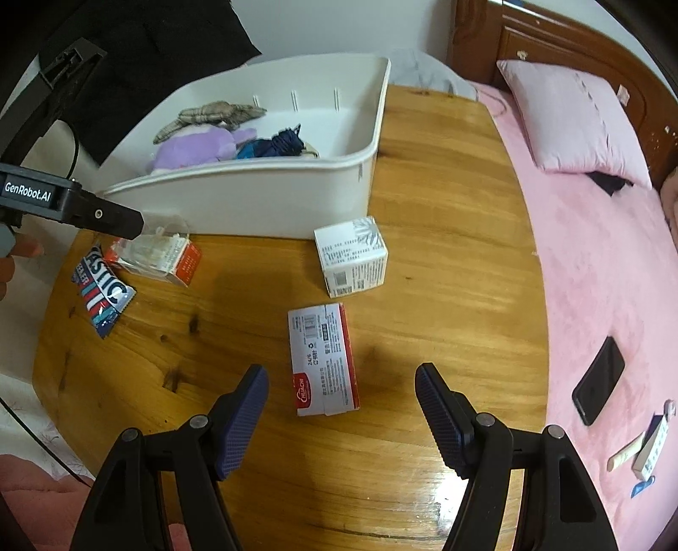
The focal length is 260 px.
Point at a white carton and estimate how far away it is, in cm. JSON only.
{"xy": [351, 257], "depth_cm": 14.9}
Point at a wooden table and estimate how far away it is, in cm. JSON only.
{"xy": [445, 254], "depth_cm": 18.4}
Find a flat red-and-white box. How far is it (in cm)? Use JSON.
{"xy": [322, 360], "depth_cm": 15.0}
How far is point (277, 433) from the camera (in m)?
0.145
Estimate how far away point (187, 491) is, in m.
0.041
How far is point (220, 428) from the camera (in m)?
0.067
